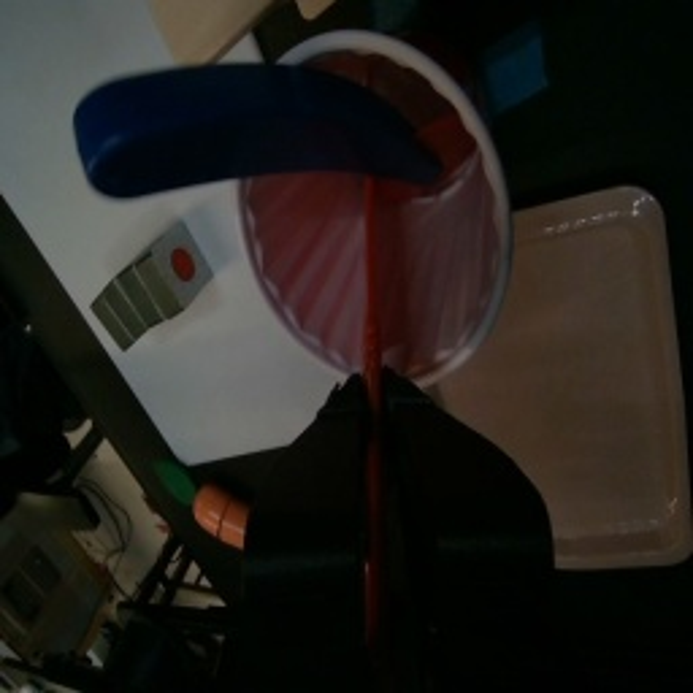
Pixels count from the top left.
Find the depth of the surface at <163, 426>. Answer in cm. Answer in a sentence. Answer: The distance between the lens and the surface at <163, 426> is 45.4 cm.
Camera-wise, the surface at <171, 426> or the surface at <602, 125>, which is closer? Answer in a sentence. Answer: In the comparison between the surface at <171, 426> and the surface at <602, 125>, the closer to the camera is the surface at <602, 125>.
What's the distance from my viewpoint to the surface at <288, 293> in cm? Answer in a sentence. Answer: The distance between the lens and the surface at <288, 293> is 17.4 cm.
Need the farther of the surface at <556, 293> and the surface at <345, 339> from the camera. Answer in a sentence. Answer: Of the two, the surface at <556, 293> and the surface at <345, 339>, the farther is the surface at <556, 293>.
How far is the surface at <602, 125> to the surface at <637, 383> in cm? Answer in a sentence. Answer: In the real scene, the surface at <602, 125> and the surface at <637, 383> are separated by 12.0 cm, point to point.
